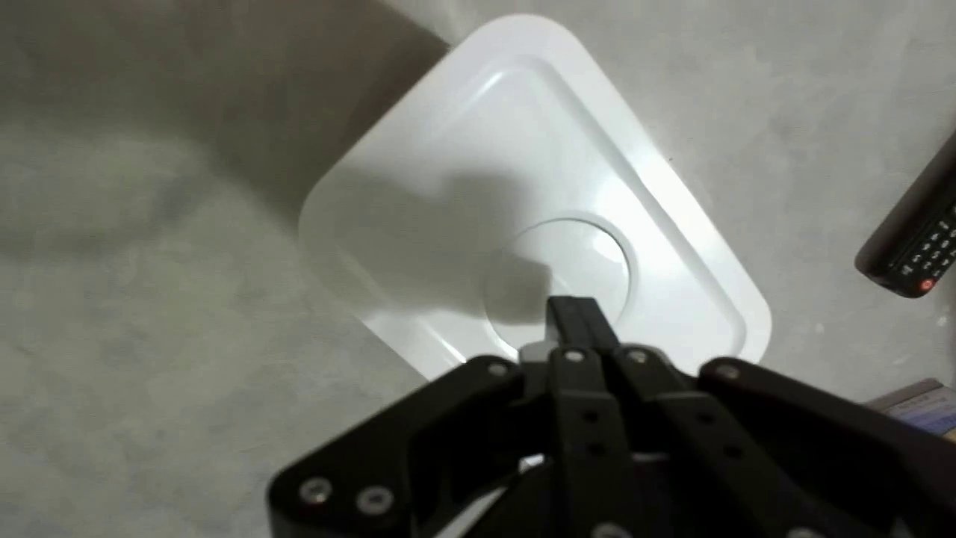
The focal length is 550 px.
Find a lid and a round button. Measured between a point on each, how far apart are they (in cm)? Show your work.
Lid: pixel (506, 199), depth ≈ 16.9 cm
Round button: pixel (562, 258), depth ≈ 17.9 cm
Gap in the image plane ≈ 2.6 cm
Depth gap = 17.9 - 16.9 = 1.0 cm
Total distance = √(gap in the image plane² + depth gap²) = √(2.6² + 1.0²) = 2.8 cm
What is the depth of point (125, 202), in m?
0.302
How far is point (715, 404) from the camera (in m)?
0.102
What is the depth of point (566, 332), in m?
0.142
